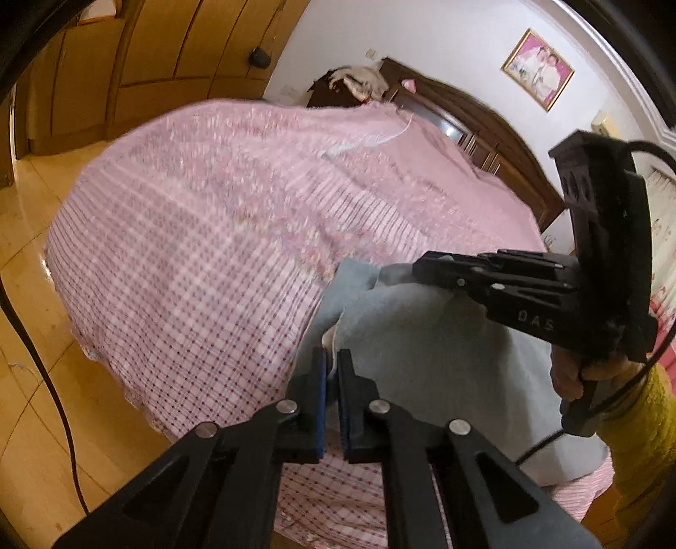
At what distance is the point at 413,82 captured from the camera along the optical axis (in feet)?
4.772

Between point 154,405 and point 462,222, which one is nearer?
point 154,405

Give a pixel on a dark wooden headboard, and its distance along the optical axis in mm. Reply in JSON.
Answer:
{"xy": [486, 126], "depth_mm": 1464}

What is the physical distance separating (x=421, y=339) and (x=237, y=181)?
0.608 feet

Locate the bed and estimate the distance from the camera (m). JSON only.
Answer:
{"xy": [189, 236], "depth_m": 0.163}

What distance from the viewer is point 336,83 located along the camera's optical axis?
4.503 feet

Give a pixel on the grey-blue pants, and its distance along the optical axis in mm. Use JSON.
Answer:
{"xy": [422, 351], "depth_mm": 151}

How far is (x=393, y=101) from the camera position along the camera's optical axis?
1558mm

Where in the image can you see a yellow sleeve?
(642, 430)

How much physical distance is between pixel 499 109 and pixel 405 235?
2201 mm

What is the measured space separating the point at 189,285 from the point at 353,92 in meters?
1.800

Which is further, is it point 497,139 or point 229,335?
point 497,139

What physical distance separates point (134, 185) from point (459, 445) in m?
0.255

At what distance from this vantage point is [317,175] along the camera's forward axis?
0.838ft

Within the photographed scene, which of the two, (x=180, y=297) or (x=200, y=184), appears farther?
(x=200, y=184)

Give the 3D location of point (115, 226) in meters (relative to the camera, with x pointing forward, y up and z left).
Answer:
(0.152, 0.049, 0.167)

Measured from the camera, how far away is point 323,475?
0.385ft

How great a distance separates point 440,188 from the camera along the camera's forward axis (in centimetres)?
44.6

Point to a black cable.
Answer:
(37, 362)

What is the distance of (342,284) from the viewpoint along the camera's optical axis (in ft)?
0.616

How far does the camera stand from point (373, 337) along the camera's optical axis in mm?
151

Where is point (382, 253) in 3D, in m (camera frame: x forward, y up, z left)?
(0.219, 0.030, -0.049)

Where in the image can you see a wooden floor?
(49, 316)
